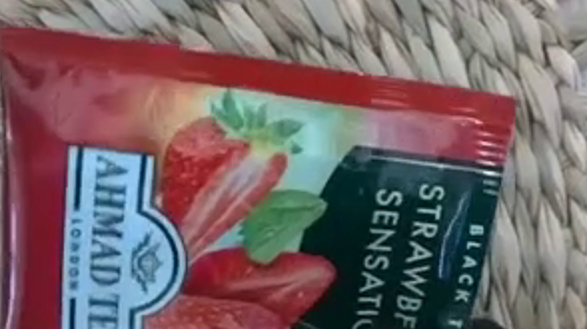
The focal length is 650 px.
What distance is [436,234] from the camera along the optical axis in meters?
0.086

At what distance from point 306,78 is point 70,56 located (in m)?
0.031

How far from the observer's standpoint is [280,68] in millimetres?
88

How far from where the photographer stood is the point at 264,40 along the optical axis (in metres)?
0.096

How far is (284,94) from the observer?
3.43 inches

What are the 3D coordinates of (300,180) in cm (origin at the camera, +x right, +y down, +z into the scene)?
(0.1, 0.2, 8.7)

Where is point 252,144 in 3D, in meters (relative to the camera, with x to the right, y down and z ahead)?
(-0.005, -0.002, 0.087)

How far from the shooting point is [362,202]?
0.087m

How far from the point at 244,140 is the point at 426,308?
0.034 metres

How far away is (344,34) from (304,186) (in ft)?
0.076

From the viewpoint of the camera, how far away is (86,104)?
0.091 m

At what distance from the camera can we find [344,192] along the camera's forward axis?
0.087m

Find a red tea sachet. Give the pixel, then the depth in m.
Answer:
(214, 248), 0.089 m

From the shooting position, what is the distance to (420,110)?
0.085 metres
